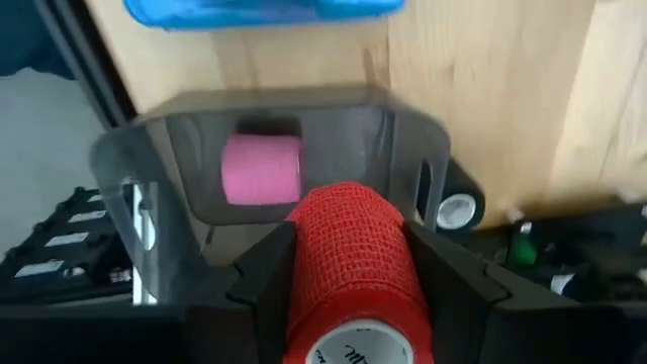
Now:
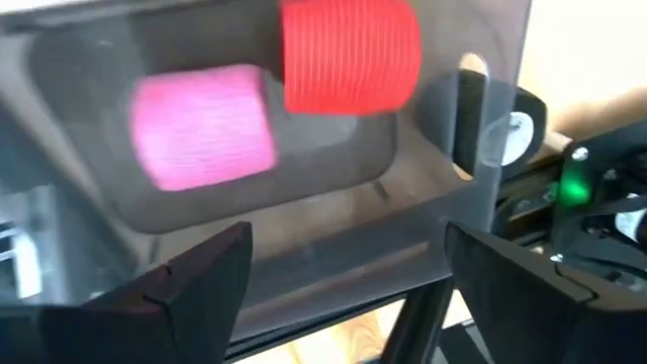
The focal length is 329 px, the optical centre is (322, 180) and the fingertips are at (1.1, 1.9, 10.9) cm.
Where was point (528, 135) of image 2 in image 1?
[469, 212]
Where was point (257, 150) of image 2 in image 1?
[289, 190]
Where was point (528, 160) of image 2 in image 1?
[469, 228]
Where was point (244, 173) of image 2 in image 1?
[278, 201]
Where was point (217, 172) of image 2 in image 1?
[263, 198]
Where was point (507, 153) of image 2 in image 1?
[454, 221]
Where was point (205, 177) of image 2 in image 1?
[255, 200]
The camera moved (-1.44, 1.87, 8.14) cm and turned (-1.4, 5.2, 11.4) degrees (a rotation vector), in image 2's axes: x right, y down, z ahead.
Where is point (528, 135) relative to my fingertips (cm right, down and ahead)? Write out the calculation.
Match in image 1: (469, 212)
Lens distortion: small
Corrected for the turn = (469, 212) rotated by (1.4, -5.2, -11.4) degrees = (437, 177)
Shift in x = 437 − 528 = -91 px
Pixels from centre = 437 − 322 = 115 px
Depth = (focal length × move right − pixels from centre × move ahead) / shift = (329 × (-1.44) − 115 × 8.14) / (-91) = (-473.76 − 936.1) / (-91) = -1409.86 / (-91) = 15.5 cm
Right of the camera = (x − centre x) × depth / focal length = (528 − 322) × 15.5 / 329 = 9.7 cm
Down from the camera = (y − centre y) × depth / focal length = (135 − 180) × 15.5 / 329 = -2.1 cm
Offset = (right, down, depth) − fingertips = (9.7, -2.1, 15.5) − (1.1, 1.9, 10.9) = (8.6, -4.0, 4.6) cm
Between the fingers? no
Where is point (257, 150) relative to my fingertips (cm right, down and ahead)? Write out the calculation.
Match in image 1: (289, 190)
Lens distortion: small
Corrected for the turn = (289, 190) rotated by (1.4, -5.2, -11.4) degrees = (261, 191)
Shift in y = 191 − 150 = 41 px
Pixels from centre = 191 − 180 = 11 px
Depth = (focal length × move down − pixels from centre × move ahead) / shift = (329 × 1.87 − 11 × 8.14) / 41 = (615.23 − 89.54) / 41 = 525.69 / 41 = 12.8 cm
Right of the camera = (x − centre x) × depth / focal length = (257 − 322) × 12.8 / 329 = -2.5 cm
Down from the camera = (y − centre y) × depth / focal length = (150 − 180) × 12.8 / 329 = -1.2 cm
Offset = (right, down, depth) − fingertips = (-2.5, -1.2, 12.8) − (1.1, 1.9, 10.9) = (-3.6, -3.1, 1.9) cm
Between the fingers? no
